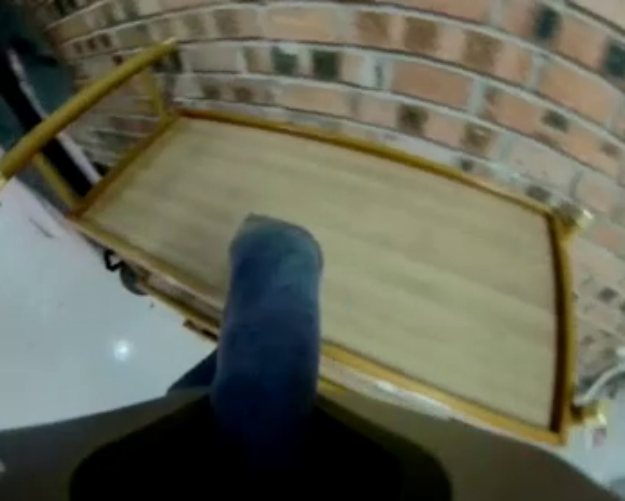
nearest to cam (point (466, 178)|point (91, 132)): point (466, 178)
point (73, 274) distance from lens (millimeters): 999
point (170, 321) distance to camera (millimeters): 914
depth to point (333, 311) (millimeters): 257
